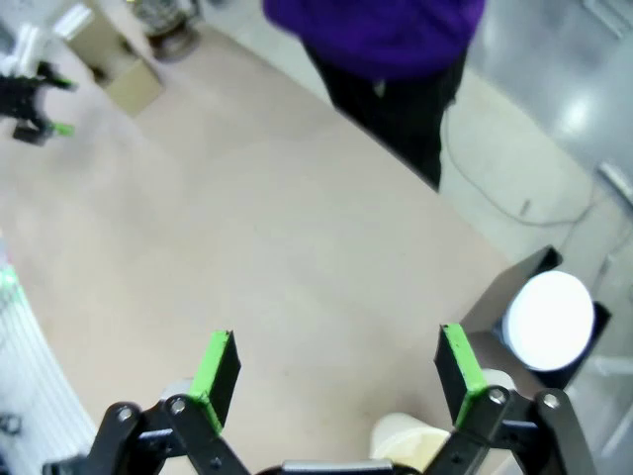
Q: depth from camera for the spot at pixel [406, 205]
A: 473 mm
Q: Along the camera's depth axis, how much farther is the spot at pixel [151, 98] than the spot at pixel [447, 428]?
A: 173 mm
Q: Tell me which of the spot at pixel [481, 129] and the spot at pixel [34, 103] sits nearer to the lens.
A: the spot at pixel [34, 103]
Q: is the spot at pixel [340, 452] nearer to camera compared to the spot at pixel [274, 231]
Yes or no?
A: yes
